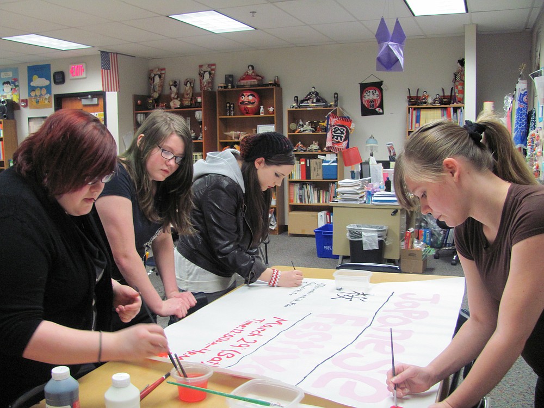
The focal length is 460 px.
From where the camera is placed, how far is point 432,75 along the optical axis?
6.42 m

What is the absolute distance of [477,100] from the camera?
6297 mm

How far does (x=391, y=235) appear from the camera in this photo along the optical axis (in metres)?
4.85

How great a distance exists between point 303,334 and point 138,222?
77cm

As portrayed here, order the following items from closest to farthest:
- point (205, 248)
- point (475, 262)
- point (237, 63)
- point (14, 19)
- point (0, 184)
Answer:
point (0, 184), point (475, 262), point (205, 248), point (14, 19), point (237, 63)

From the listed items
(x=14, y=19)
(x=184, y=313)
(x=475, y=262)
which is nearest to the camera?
(x=475, y=262)

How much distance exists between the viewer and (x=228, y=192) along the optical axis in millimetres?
2010

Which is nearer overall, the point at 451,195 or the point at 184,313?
the point at 451,195

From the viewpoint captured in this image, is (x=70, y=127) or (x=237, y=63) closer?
(x=70, y=127)

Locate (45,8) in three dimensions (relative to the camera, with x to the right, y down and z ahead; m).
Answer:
(-2.38, -2.05, 4.89)

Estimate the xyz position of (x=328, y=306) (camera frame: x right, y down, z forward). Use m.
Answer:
(0.22, 0.40, 1.80)

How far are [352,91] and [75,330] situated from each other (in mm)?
6347

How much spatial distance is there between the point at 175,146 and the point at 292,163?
62 cm

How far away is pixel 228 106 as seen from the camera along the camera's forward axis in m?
7.36

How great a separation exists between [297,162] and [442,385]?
5.76 m

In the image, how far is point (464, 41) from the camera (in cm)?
595

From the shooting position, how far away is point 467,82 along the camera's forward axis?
5.82 meters

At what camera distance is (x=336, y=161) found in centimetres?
658

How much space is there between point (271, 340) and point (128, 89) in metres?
6.93

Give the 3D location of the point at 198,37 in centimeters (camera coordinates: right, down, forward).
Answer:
(-99, -225, 628)

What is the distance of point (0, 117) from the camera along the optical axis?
8.34 metres

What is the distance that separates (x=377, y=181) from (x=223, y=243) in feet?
12.4

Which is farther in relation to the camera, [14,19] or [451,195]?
[14,19]
